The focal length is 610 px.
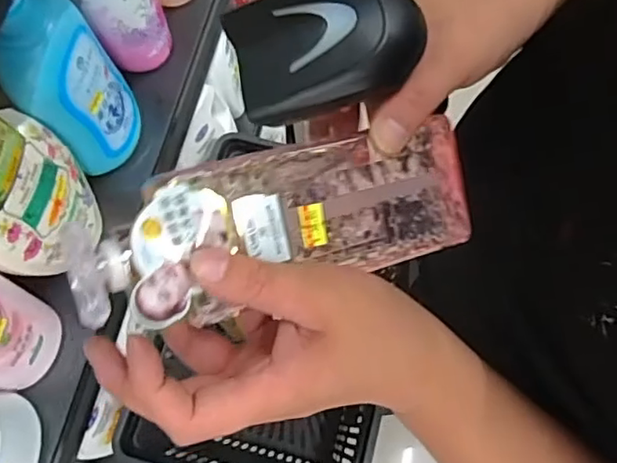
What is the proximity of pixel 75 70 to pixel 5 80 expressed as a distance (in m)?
0.057

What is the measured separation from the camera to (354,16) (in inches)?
11.52

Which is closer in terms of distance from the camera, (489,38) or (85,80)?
(489,38)

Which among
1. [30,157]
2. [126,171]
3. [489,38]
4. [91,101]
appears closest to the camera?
[489,38]

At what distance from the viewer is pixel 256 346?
0.318 metres

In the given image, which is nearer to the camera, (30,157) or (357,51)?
(357,51)

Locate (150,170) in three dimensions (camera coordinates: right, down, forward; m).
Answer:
(-0.171, -0.066, 0.660)

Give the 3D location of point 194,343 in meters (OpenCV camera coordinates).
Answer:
(-0.061, 0.060, 0.326)

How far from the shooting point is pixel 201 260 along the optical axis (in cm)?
28.3

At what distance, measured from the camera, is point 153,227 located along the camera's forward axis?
27.5 centimetres

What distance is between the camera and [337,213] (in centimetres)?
34.1

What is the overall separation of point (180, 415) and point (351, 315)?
0.088 meters

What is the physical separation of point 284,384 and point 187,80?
1.658 ft

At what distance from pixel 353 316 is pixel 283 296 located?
0.114ft

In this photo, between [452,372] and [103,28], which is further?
[103,28]

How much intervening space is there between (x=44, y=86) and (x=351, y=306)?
1.175 feet

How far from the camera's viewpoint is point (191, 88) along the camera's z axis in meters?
0.704

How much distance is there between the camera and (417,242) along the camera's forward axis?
1.133 feet

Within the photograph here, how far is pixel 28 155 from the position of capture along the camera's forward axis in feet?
1.615

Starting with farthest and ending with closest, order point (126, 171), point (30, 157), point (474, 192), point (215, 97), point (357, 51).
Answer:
point (215, 97) → point (126, 171) → point (30, 157) → point (474, 192) → point (357, 51)

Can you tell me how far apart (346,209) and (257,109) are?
0.080 meters

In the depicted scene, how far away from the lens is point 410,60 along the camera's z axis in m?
0.306

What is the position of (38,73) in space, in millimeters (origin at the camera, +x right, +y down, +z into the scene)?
(-222, -130, 502)
